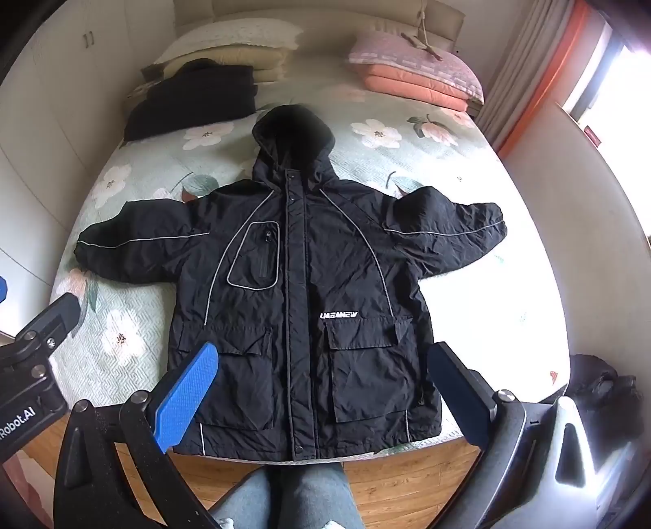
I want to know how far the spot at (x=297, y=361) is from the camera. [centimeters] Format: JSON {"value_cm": 43.0}
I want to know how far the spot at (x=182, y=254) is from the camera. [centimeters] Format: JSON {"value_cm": 47.7}
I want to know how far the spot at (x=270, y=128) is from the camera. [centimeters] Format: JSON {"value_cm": 63.3}
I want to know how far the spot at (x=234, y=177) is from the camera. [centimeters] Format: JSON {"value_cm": 62.6}
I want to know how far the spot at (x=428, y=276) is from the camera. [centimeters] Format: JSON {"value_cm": 54.6}
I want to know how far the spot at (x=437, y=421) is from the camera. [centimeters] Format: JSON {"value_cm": 38.9}
